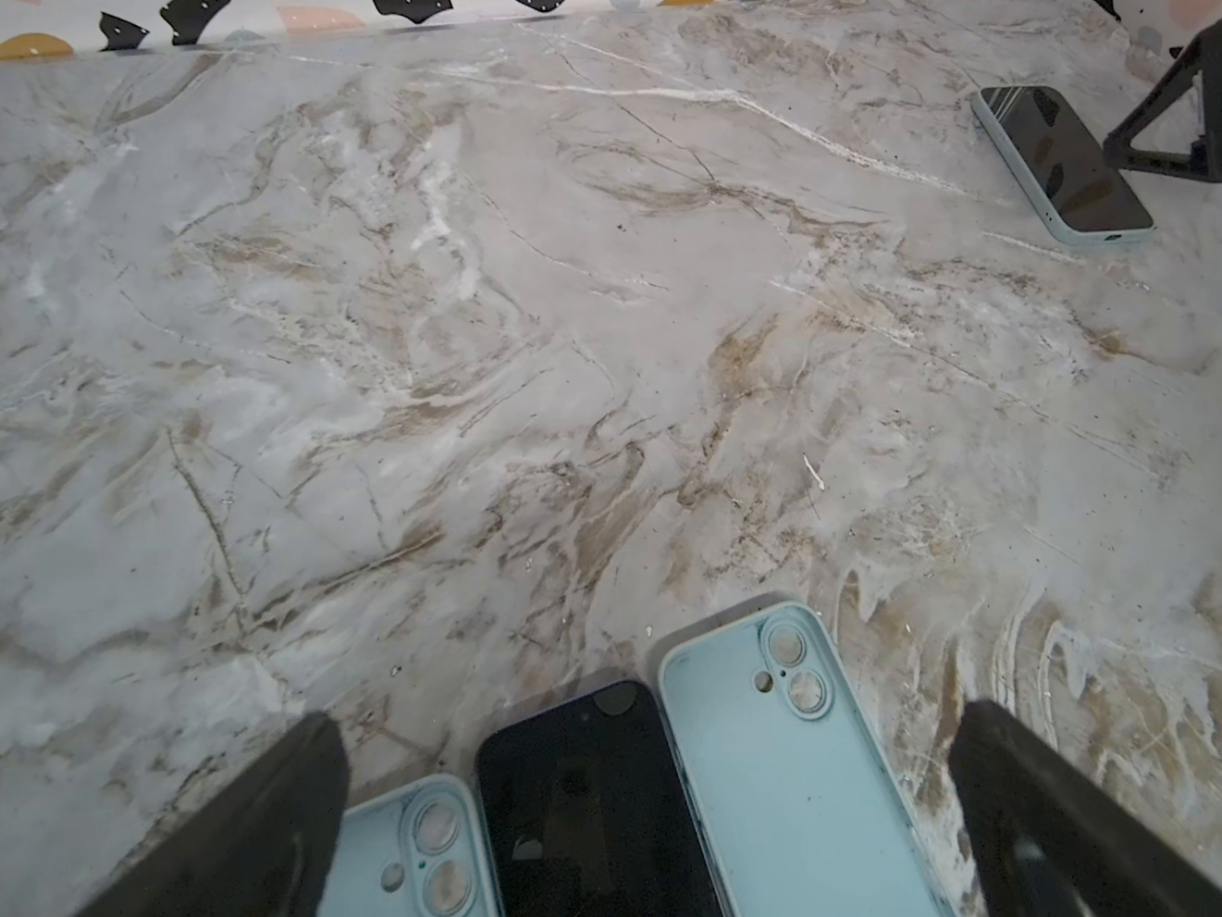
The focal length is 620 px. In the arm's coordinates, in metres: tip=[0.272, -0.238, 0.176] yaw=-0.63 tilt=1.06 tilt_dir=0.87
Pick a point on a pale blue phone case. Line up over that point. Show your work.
Pale blue phone case: pixel (809, 833)
Going straight down, the gripper lands at: (588, 811)
Gap right in the picture ≈ 0.083 m
Gap up in the picture ≈ -0.007 m
Picture right, in the arm's axes = (cos(yaw), sin(yaw)) = (cos(-0.63), sin(-0.63)) = (0.808, -0.589)
Picture up, in the arm's axes = (-sin(yaw), cos(yaw)) = (0.589, 0.808)
Move = gap right × picture right + gap up × picture up = 0.083 × (0.808, -0.589) + (-0.007) × (0.589, 0.808) = (0.063, -0.055) m
New position = tip + move = (0.272, -0.238) + (0.063, -0.055) = (0.335, -0.293) m
Length of the move = √(0.063² + (-0.055)²) = 0.084 m
Lined up already (within 0.02 m)? 0.084 ≥ 0.02, so no
